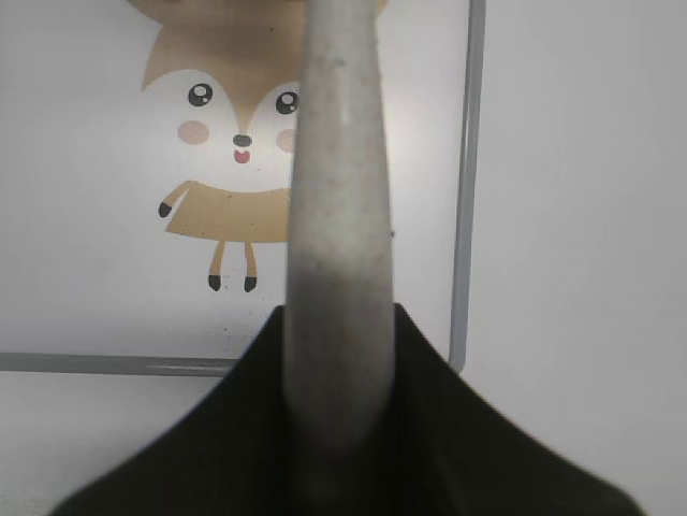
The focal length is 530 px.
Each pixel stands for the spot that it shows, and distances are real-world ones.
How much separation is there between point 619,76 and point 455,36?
8.6cm

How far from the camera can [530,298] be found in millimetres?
261

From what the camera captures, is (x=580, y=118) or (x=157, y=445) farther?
(x=580, y=118)

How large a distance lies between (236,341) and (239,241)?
0.046 metres

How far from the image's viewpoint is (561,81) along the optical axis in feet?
0.851

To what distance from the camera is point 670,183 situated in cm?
26.6

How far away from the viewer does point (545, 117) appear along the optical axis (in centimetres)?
25.9

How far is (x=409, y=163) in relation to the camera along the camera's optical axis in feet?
0.817

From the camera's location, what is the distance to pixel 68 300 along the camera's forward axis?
0.235 m

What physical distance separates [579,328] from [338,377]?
217 mm

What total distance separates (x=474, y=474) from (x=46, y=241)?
22.8 centimetres

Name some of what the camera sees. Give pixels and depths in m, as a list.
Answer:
- grey handle (338,215): 0.083 m
- board (108,270): 0.237 m

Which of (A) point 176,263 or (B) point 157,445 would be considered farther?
(A) point 176,263

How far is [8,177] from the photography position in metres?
0.232

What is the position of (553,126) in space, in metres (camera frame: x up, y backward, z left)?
(0.055, -0.260, -0.102)

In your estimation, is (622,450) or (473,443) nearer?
(473,443)

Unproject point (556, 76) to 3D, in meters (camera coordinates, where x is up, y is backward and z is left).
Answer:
(0.079, -0.259, -0.103)

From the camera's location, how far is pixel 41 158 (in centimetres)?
23.3
